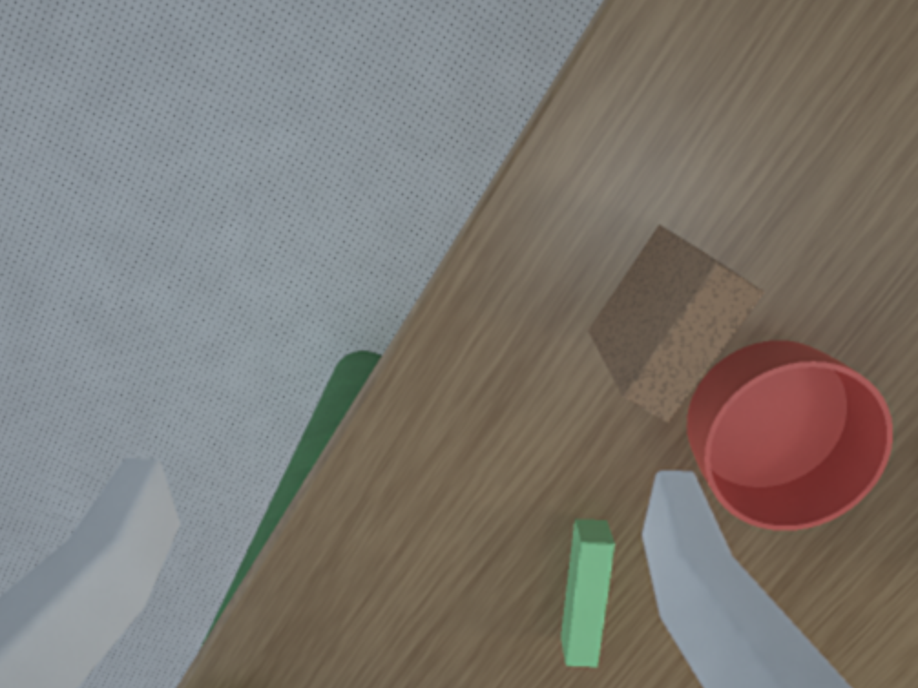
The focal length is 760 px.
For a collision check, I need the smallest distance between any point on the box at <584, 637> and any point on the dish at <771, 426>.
Roughly 54 millimeters.

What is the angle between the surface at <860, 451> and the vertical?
Roughly 2°.

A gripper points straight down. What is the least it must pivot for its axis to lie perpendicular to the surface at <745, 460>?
Roughly 0°.

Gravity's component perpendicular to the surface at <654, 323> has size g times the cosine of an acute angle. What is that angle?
Roughly 90°.

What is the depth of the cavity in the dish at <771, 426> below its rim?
Roughly 35 millimeters.

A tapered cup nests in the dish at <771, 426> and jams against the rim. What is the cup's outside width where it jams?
Roughly 79 millimeters.

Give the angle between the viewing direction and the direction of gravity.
Roughly 18°.

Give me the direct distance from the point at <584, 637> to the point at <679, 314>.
Roughly 201 millimeters.

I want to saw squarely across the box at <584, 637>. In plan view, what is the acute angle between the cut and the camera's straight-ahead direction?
Roughly 87°.

